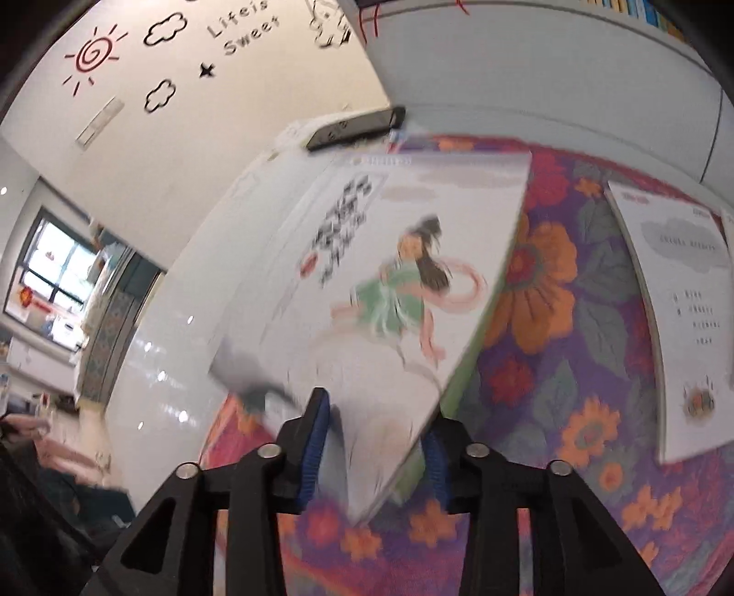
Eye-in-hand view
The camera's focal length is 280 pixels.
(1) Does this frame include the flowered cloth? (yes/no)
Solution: Yes.
